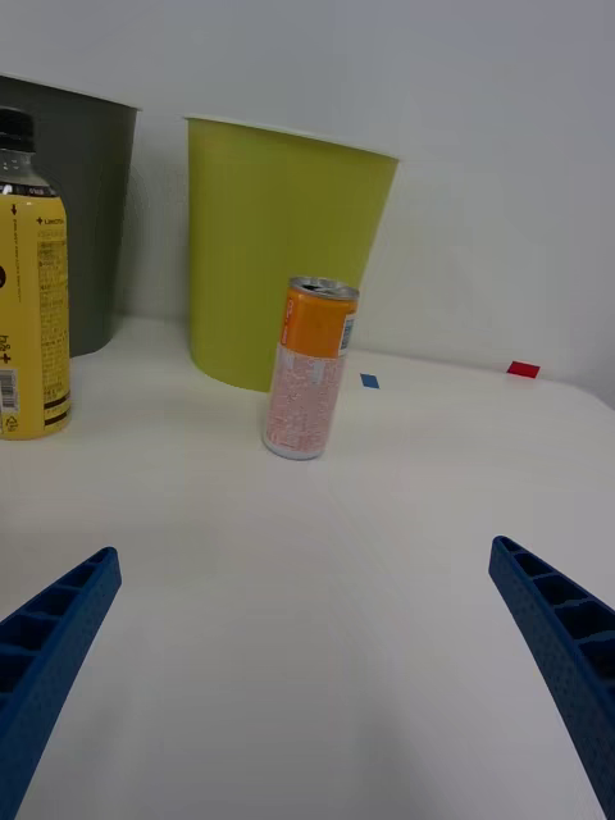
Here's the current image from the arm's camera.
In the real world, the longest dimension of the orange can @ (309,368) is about 14.0 centimeters.
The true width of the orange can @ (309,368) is 5.1 centimeters.
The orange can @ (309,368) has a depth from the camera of 35.8 centimeters.
